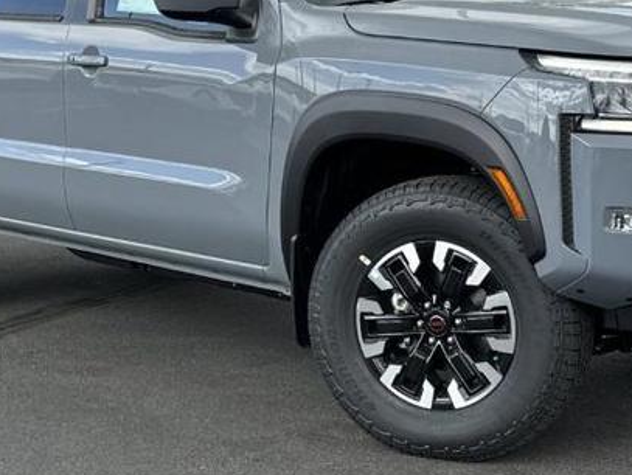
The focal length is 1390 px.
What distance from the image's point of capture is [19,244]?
8679mm

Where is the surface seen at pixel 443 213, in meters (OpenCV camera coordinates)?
(0.40, -0.08, 4.31)

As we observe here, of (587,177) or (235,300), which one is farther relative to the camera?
(235,300)

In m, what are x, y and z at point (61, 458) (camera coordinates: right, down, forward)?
(-0.83, 0.72, 4.56)

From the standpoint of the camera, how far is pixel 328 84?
454 centimetres

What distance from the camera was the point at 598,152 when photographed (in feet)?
13.0

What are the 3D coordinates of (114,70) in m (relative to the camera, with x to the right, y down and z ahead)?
(-0.76, -0.63, 5.24)

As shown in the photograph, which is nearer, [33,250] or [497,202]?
[497,202]

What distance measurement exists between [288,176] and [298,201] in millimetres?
92

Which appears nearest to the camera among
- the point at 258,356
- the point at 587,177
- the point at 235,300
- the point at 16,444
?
the point at 587,177

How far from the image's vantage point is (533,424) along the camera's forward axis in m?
4.29

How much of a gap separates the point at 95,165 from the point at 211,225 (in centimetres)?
66

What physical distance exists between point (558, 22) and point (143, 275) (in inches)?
159

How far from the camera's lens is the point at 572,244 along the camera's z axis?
4.03m

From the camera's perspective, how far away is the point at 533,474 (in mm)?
4359

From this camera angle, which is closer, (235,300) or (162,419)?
(162,419)

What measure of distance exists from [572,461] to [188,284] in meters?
3.34

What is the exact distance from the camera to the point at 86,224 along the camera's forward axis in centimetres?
551

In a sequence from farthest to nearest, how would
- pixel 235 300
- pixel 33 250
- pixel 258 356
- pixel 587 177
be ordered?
1. pixel 33 250
2. pixel 235 300
3. pixel 258 356
4. pixel 587 177

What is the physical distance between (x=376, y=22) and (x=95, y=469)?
169cm

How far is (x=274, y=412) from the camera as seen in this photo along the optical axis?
16.6ft

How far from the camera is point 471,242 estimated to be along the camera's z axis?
428 cm

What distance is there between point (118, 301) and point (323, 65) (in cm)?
280
